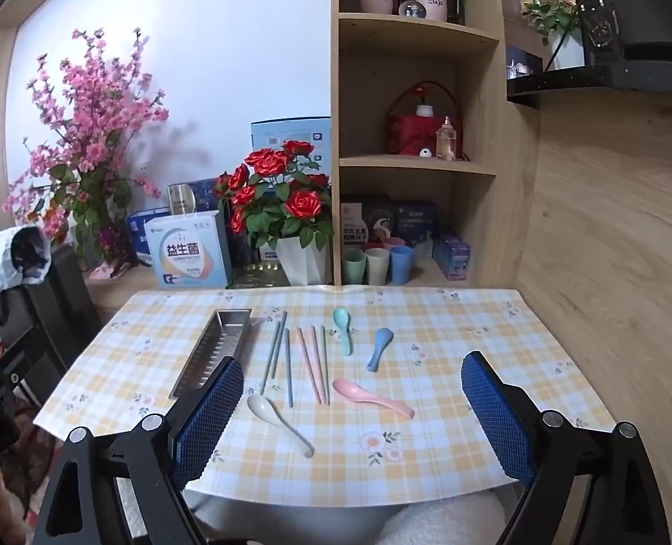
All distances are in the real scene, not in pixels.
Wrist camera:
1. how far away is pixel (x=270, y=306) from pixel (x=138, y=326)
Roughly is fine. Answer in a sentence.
The distance of pixel (x=138, y=326) from pixel (x=270, y=306) is about 39 cm.
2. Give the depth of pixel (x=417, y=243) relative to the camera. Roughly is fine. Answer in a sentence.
The image puts pixel (x=417, y=243) at a depth of 105 cm.
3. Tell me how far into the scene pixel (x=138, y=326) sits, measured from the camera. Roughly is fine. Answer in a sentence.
The distance from the camera to pixel (x=138, y=326) is 68 cm.
